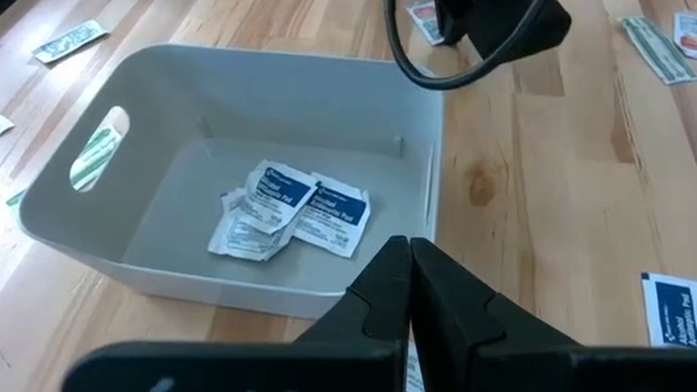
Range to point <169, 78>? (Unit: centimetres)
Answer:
About 28.1cm.
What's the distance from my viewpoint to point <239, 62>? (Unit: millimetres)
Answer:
About 267mm.
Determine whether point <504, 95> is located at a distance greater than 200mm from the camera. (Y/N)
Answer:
Y.
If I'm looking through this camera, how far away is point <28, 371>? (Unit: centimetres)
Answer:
About 24.5cm.
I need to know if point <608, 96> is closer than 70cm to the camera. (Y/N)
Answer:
Y.
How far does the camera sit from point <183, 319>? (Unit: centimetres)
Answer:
About 25.5cm.
